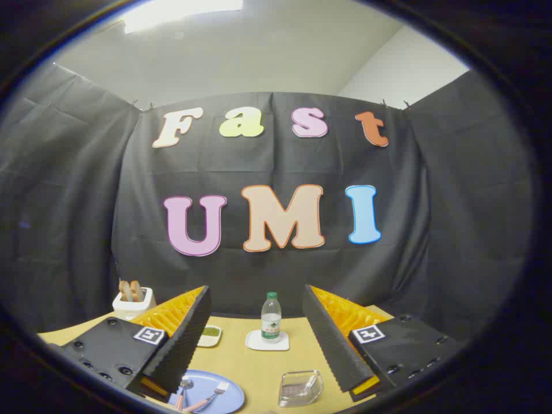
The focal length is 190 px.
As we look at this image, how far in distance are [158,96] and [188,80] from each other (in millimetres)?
377

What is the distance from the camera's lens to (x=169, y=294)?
0.720 m

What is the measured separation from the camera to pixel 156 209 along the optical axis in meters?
0.799

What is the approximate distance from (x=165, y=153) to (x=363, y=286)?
1.285 m

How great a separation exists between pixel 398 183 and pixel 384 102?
2.780 ft

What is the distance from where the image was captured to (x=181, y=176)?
0.839 meters

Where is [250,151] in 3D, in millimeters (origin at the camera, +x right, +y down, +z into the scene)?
(-117, -310, 873)

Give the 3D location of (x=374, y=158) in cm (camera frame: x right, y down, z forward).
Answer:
(52.5, -29.4, 87.4)

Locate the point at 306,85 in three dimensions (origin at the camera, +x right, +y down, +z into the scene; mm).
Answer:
(366, -1528, 1632)

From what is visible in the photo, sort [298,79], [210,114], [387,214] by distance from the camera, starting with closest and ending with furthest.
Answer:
[387,214] → [210,114] → [298,79]

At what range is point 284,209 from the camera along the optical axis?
2.700ft

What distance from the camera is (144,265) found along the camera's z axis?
0.741m

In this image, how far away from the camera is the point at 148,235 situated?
77.1 cm

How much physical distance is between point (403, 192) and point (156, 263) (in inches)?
52.13

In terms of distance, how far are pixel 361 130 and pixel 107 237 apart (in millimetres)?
1584

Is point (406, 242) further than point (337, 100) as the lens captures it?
No

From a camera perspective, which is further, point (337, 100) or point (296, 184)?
point (337, 100)

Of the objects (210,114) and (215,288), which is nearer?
(215,288)

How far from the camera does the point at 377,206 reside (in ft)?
2.715

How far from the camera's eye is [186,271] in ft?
2.459

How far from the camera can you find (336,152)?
875 mm

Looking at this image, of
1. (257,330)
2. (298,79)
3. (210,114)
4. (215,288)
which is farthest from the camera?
(298,79)

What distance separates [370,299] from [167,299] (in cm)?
101.0
